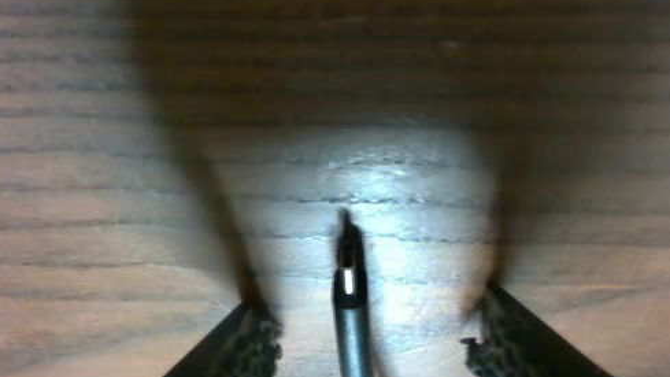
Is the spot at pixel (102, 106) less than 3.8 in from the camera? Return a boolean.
true
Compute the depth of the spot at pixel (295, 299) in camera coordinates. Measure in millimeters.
I'd estimate 91 mm.
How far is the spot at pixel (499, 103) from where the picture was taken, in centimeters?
6.4 cm.
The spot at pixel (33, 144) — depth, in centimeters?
Its depth is about 6.9 cm.
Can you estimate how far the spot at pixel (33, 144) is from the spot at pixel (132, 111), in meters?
My estimate is 0.018 m.
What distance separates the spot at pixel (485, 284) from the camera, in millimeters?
That's 90 mm.
